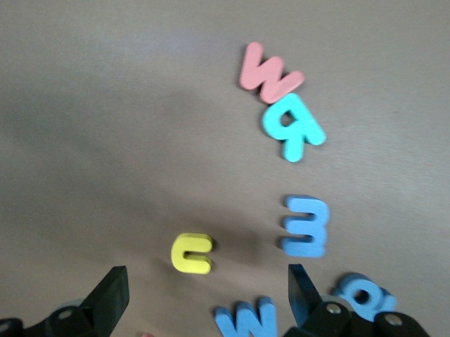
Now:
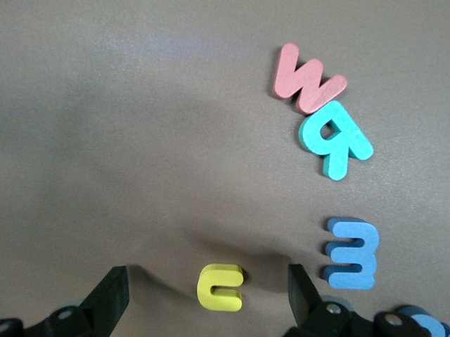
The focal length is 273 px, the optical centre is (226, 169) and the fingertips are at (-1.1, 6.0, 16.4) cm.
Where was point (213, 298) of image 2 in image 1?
[185, 261]
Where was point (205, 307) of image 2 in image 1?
[178, 269]
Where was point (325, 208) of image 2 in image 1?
[284, 187]
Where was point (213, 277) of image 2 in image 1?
[185, 243]
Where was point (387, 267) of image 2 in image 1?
[336, 239]
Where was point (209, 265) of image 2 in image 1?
[182, 233]
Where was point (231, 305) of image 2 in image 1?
[201, 268]
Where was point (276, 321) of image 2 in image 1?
[241, 285]
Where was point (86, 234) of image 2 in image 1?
[76, 204]
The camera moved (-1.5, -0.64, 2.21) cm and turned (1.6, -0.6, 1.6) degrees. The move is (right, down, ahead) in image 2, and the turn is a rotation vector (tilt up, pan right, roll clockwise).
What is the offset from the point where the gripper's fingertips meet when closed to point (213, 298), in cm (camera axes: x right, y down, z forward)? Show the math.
Same point in image 1: (185, 261)
Lens distortion: small
Without the rotation = (185, 261) rotated by (-1.6, 0.6, -1.6) degrees = (190, 271)
Disparity in y = 271 - 298 = -27 px
Pixels from centre = 271 - 169 = 102 px
Depth = (focal length * move down - pixels from centre * move ahead) / disparity = (273 * (-0.64) - 102 * 2.21) / (-27) = (-174.72 - 225.42) / (-27) = -400.14 / (-27) = 14.8 cm
Right of the camera = (x - centre x) * depth / focal length = (213 - 226) * 14.8 / 273 = -0.7 cm
Down from the camera = (y - centre y) * depth / focal length = (298 - 169) * 14.8 / 273 = 7.0 cm
Offset = (right, down, depth) - fingertips = (-0.7, 7.0, 14.8) - (-1.1, 6.0, 16.4) = (0.4, 1.0, -1.6) cm
Would closing now pinch that exact spot? yes
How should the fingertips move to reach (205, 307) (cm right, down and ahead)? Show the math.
Same point in image 1: (178, 269)
Lens distortion: small
Without the rotation = (178, 269) rotated by (-1.6, 0.6, -1.6) degrees = (183, 279)
Disparity in y = 279 - 307 = -28 px
Pixels from centre = 279 - 169 = 110 px
Depth = (focal length * move down - pixels from centre * move ahead) / disparity = (273 * (-0.64) - 110 * 2.21) / (-28) = (-174.72 - 243.1) / (-28) = -417.82 / (-28) = 14.9 cm
Right of the camera = (x - centre x) * depth / focal length = (205 - 226) * 14.9 / 273 = -1.1 cm
Down from the camera = (y - centre y) * depth / focal length = (307 - 169) * 14.9 / 273 = 7.5 cm
Offset = (right, down, depth) - fingertips = (-1.1, 7.5, 14.9) - (-1.1, 6.0, 16.4) = (0.0, 1.5, -1.5) cm
Would closing now pinch that exact spot? maybe
